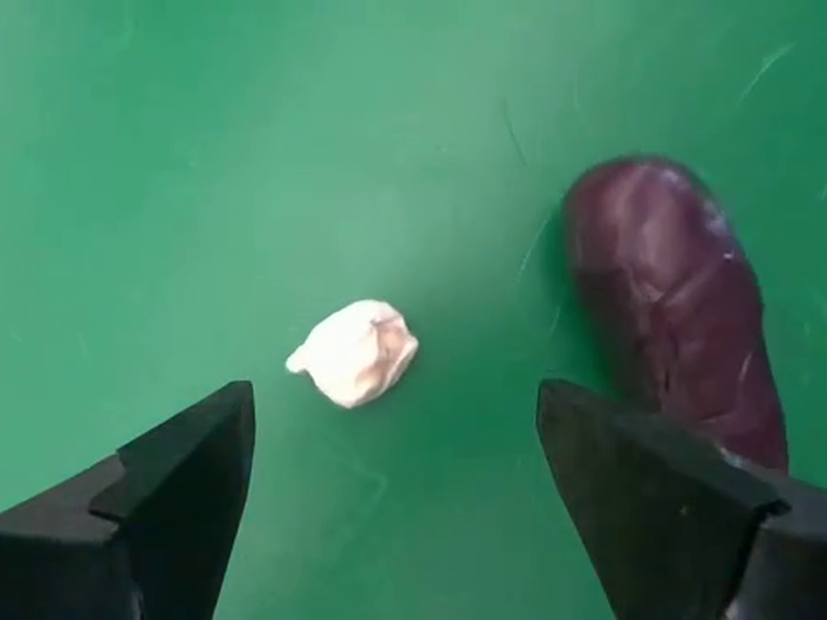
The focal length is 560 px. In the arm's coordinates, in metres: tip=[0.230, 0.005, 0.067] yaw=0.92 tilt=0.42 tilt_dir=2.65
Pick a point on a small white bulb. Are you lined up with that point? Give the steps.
Small white bulb: at (355, 353)
Where the gripper would land: (390, 391)
Error right in the image ≈ -0.010 m
Error up in the image ≈ 0.011 m
Image right, in the arm's axes = (cos(yaw), sin(yaw)) = (cos(0.92), sin(0.92)) = (0.606, 0.796)
Image up, in the arm's axes = (-sin(yaw), cos(yaw)) = (-0.796, 0.606)
Move = error right * image right + error up * image up = -0.010 * (0.606, 0.796) + 0.011 * (-0.796, 0.606) = (-0.015, -0.001) m
Goal = tip + move = (0.230, 0.005) + (-0.015, -0.001) = (0.215, 0.004) m
Length of the move = sqrt((-0.015)^2 + (-0.001)^2) = 0.015 m
Lined up (within 0.02 m)? 0.015 < 0.02, so yes
